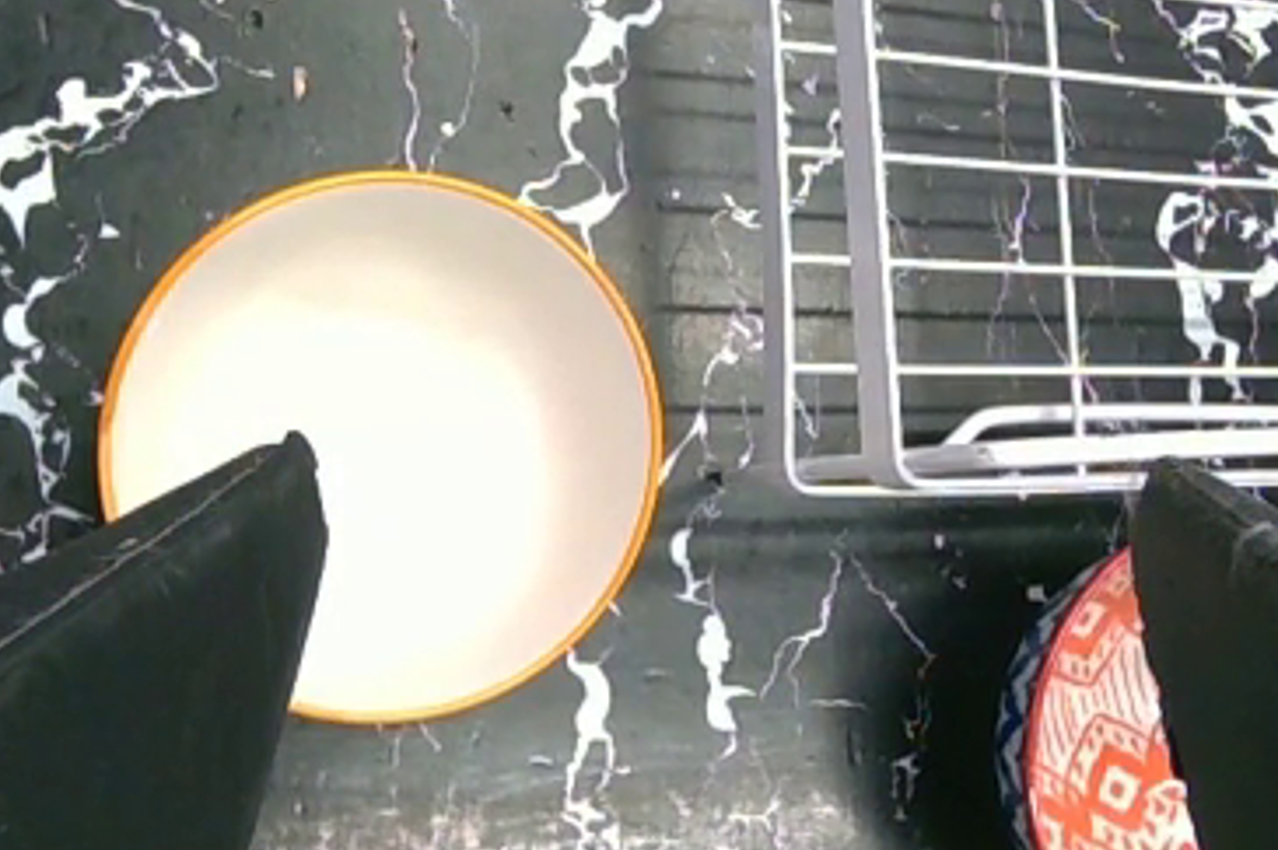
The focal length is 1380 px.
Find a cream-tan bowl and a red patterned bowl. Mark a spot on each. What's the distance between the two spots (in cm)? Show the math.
Cream-tan bowl: at (418, 323), depth ≈ 30.8 cm
Red patterned bowl: at (1101, 806), depth ≈ 36.9 cm
Gap across the image ≈ 21.5 cm
Depth gap = 36.9 - 30.8 = 6.1 cm
Straight-line distance = sqrt(gap across the image^2 + depth gap^2) = sqrt(21.5^2 + 6.1^2) = 22.3 cm
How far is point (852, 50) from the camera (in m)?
0.28
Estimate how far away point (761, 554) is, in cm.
35.7
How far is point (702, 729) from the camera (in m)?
0.34
